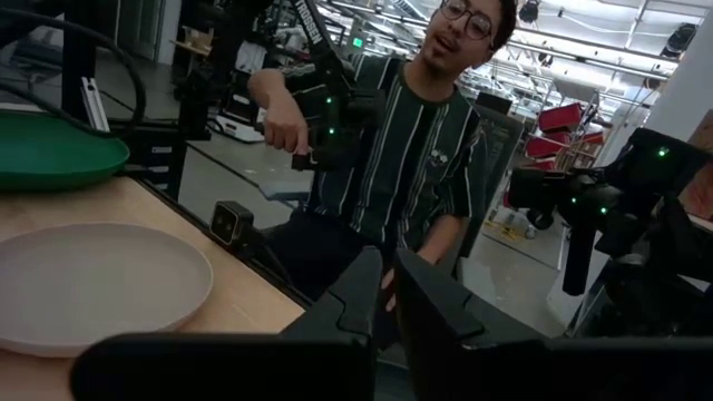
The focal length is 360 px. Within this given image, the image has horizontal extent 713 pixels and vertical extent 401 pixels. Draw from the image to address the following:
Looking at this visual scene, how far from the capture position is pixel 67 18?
23.05 inches

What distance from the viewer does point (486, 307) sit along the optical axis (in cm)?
6.8

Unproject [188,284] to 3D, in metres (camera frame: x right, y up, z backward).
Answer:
(-0.179, -0.085, -0.377)

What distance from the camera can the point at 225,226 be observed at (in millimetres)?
461

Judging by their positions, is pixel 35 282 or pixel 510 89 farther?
pixel 510 89

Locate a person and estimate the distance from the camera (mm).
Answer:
(412, 145), 733 mm

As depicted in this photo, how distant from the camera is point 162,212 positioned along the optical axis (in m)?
0.503

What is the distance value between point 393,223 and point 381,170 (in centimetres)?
11.7

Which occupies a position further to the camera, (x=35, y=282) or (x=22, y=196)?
(x=22, y=196)

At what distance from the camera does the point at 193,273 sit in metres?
0.393

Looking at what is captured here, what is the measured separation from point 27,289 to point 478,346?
396 millimetres

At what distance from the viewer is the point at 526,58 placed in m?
4.139

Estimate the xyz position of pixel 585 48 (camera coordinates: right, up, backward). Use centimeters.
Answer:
(247.9, 170.0, -390.5)

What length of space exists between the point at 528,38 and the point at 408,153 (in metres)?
4.208

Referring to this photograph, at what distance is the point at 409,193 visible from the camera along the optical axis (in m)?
0.758

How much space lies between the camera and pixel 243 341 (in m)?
0.035

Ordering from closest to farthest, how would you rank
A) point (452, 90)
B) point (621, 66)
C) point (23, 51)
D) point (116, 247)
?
1. point (116, 247)
2. point (452, 90)
3. point (23, 51)
4. point (621, 66)
